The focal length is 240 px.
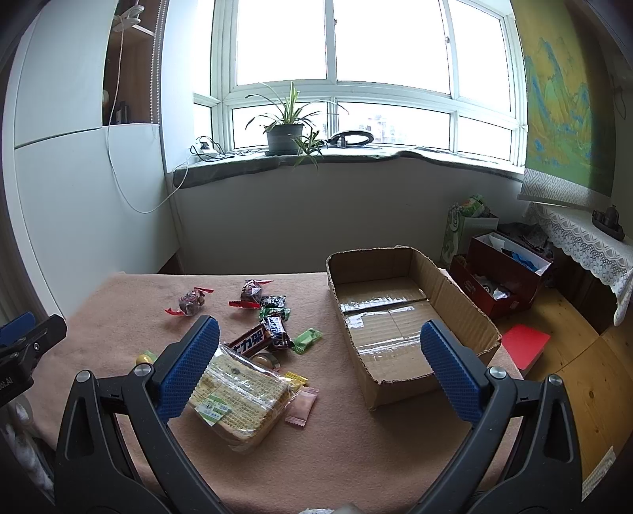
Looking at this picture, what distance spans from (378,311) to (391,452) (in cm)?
22.3

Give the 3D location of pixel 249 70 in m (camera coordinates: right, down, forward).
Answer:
(-0.447, -1.174, 1.238)

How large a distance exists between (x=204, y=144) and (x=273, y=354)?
3.820ft

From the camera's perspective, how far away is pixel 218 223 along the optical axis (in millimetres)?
866

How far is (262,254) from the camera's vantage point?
930mm

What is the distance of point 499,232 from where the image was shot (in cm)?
79.7

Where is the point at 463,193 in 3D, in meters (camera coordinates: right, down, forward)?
(0.594, -0.229, 0.853)

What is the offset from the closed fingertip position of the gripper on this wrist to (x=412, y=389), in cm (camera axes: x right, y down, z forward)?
(9.0, 9.7, 6.4)

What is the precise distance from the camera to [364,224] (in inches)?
35.31

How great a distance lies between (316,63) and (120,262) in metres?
1.54

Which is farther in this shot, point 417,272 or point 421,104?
point 421,104

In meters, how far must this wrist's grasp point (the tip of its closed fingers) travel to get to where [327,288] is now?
0.30

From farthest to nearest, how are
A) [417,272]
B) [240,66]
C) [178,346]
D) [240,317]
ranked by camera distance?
[240,66]
[417,272]
[240,317]
[178,346]

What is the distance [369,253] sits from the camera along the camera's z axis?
42.2 cm

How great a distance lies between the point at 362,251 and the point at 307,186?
1.560ft

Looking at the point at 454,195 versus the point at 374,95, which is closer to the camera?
the point at 454,195

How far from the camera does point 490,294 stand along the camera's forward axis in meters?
0.61

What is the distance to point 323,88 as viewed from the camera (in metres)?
1.30

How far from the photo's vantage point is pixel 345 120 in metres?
1.43

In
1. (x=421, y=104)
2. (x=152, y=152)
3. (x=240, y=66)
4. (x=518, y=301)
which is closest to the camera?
(x=518, y=301)

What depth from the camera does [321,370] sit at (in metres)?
0.27

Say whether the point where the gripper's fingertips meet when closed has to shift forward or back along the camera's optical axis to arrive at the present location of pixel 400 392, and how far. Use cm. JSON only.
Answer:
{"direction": "forward", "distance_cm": 6.4}

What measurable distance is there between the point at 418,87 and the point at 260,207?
1.42 m

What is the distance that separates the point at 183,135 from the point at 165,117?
0.16 meters

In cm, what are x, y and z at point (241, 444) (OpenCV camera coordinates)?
(-6.9, 17.5, 16.0)

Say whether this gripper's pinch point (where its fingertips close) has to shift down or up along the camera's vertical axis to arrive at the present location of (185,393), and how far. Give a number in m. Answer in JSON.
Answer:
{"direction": "down", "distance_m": 0.018}

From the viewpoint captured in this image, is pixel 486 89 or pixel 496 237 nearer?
pixel 496 237
